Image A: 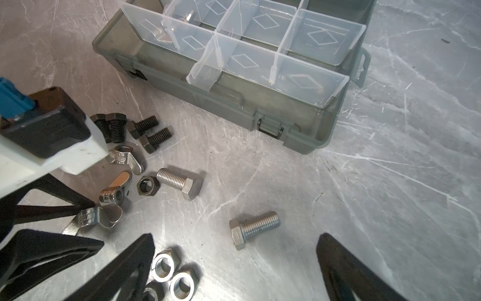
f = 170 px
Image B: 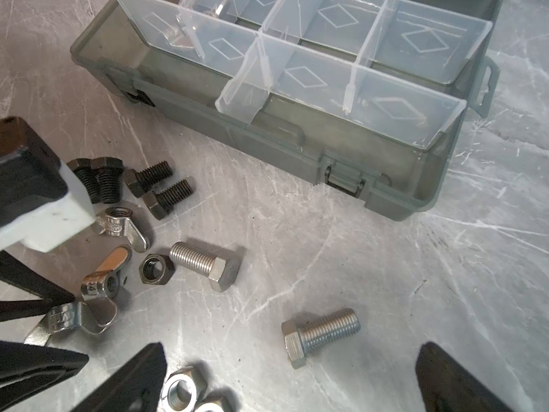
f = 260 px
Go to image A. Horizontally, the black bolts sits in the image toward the left.
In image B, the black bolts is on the left.
